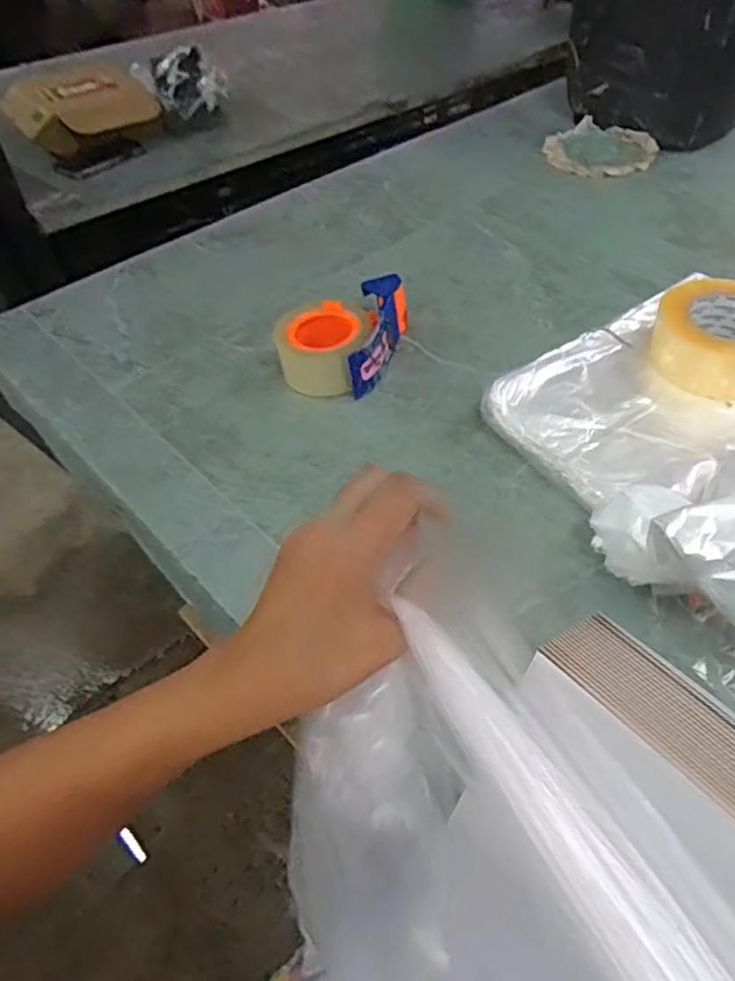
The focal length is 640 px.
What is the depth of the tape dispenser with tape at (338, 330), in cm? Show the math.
Opposite edges: (272, 332), (405, 332)
Actual size ~ 14.0 cm
Size in the image = 405 - 272 = 133 px
Distance = focal length * actual size / size in the image = 640 * 14.0 / 133 = 67.4 cm
